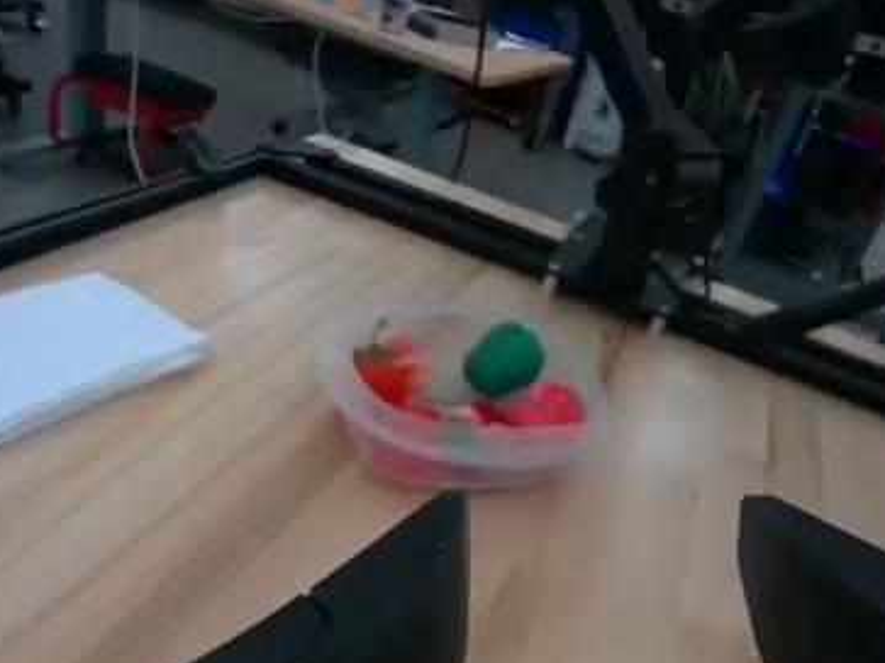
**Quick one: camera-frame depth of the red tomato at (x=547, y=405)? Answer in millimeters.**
469 millimeters

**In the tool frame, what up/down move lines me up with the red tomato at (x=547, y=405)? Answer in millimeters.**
108 millimeters down

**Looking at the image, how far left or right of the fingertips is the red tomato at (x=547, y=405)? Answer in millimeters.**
4 millimeters to the left

